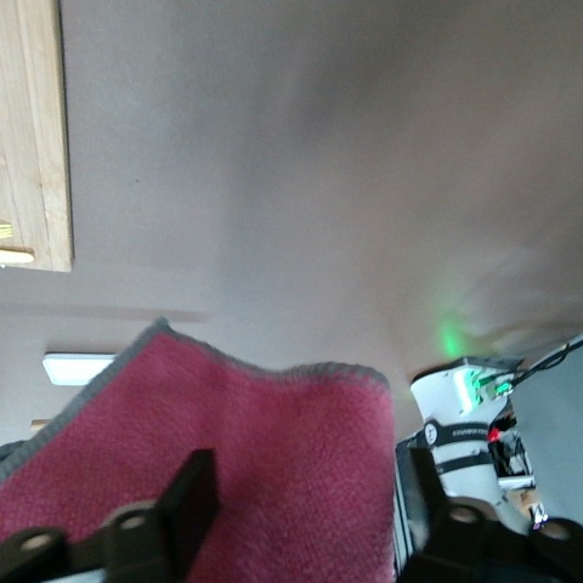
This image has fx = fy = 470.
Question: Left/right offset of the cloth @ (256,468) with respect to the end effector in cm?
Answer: 1.9 left

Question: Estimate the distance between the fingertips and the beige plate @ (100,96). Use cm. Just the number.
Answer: Not in this picture

